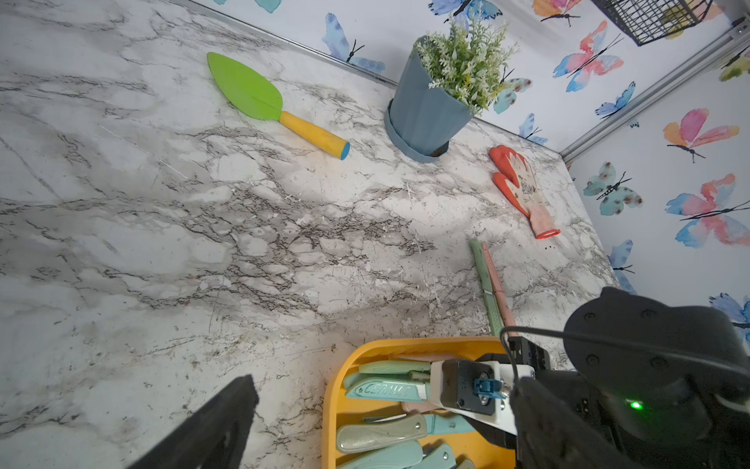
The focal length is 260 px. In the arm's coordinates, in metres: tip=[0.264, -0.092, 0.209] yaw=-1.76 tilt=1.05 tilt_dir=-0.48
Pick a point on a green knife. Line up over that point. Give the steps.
Green knife: pixel (365, 437)
Spot straight below the gripper: (286, 393)
Error right in the picture ~ 0.075 m
Error up in the picture ~ -0.035 m
Picture right, in the arm's axes = (cos(yaw), sin(yaw)) = (cos(-1.76), sin(-1.76)) = (-0.188, -0.982)
Picture up, in the arm's axes = (-sin(yaw), cos(yaw)) = (0.982, -0.188)
Move = error right * picture right + error up * picture up = 0.075 * (-0.188, -0.982) + (-0.035) * (0.982, -0.188) = (-0.048, -0.067) m
Goal = tip + move = (0.264, -0.092) + (-0.048, -0.067) = (0.216, -0.159) m
Distance to move = sqrt((-0.048)**2 + (-0.067)**2) = 0.082 m
Lined up before the move (within 0.02 m)? 0.082 >= 0.02, so no
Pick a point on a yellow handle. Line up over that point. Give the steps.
Yellow handle: pixel (308, 131)
Spot straight below the gripper: (286, 393)
Error right in the picture ~ -0.023 m, ignoring height (the point only appears right of the landing spot because of the viewpoint)
Error up in the picture ~ 0.299 m
Picture right, in the arm's axes = (cos(yaw), sin(yaw)) = (cos(-1.76), sin(-1.76)) = (-0.188, -0.982)
Picture up, in the arm's axes = (-sin(yaw), cos(yaw)) = (0.982, -0.188)
Move = error right * picture right + error up * picture up = -0.023 * (-0.188, -0.982) + 0.299 * (0.982, -0.188) = (0.298, -0.034) m
Goal = tip + move = (0.264, -0.092) + (0.298, -0.034) = (0.562, -0.126) m
Distance to move = sqrt(0.298**2 + (-0.034)**2) = 0.300 m
Lined up before the move (within 0.02 m)? 0.300 >= 0.02, so no
